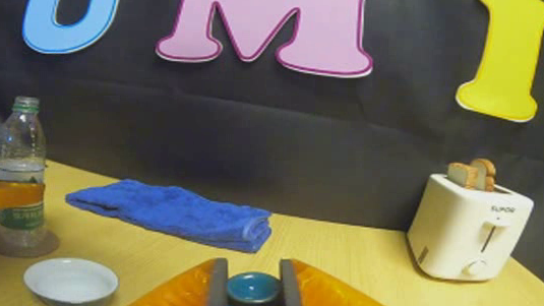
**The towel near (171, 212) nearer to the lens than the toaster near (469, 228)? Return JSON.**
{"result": false}

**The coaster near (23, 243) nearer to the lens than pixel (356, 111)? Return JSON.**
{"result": true}

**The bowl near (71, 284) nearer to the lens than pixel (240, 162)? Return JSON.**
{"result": true}

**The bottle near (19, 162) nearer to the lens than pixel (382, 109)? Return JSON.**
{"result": true}

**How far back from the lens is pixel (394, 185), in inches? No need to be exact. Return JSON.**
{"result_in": 21}

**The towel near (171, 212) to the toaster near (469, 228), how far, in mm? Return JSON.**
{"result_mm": 457}

